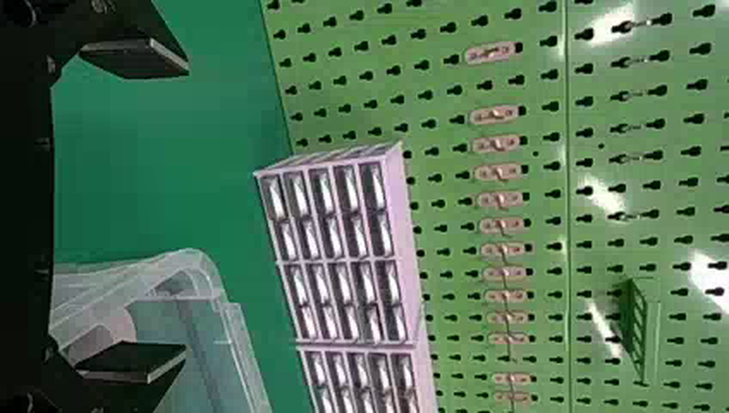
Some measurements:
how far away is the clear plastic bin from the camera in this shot Maybe 0.310 metres.
